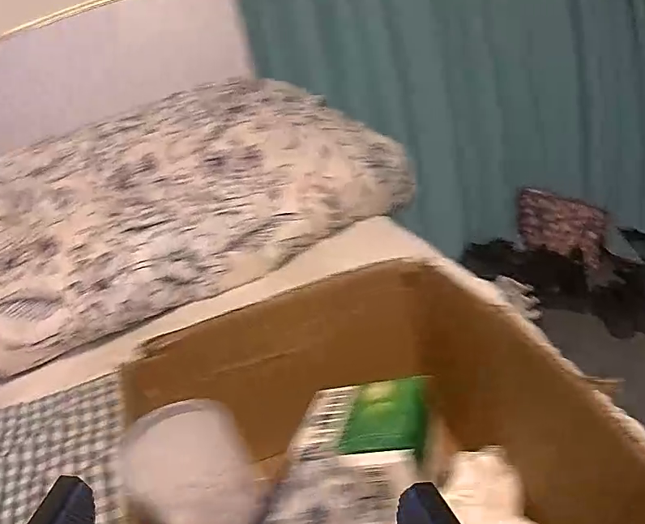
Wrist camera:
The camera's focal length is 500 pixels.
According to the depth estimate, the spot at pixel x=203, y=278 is 68.6 centimetres from the camera.
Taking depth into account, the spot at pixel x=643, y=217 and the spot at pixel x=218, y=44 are 189.8 centimetres apart.
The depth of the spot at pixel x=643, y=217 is 195.4 centimetres.
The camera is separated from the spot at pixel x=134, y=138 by 85.9 centimetres.
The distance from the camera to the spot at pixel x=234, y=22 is 122.8 centimetres.
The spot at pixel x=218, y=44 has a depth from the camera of 124.2 centimetres.
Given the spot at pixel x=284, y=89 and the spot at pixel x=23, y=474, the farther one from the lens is the spot at pixel x=284, y=89.
